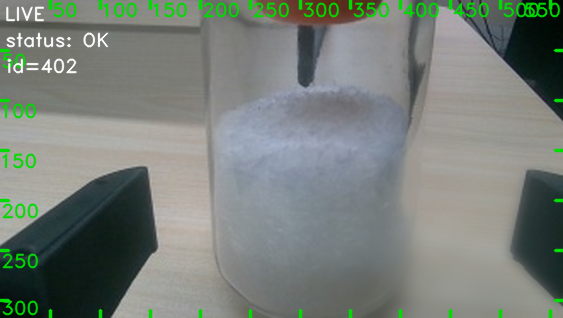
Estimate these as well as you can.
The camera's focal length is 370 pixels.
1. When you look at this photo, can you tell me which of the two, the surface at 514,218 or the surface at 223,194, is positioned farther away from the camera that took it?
The surface at 514,218.
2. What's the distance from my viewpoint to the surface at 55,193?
17.2 centimeters.
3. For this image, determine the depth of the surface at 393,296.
12.1 centimeters.
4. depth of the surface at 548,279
8.0 centimeters.
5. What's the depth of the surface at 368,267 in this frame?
9.8 centimeters.
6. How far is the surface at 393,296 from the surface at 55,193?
15.2 centimeters.
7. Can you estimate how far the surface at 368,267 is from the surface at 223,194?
4.3 centimeters.
